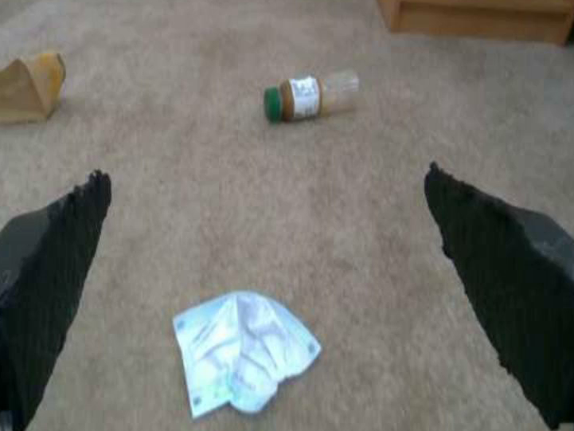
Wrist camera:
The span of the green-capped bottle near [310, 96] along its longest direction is 17 cm.
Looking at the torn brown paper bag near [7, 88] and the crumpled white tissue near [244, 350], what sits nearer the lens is the crumpled white tissue.
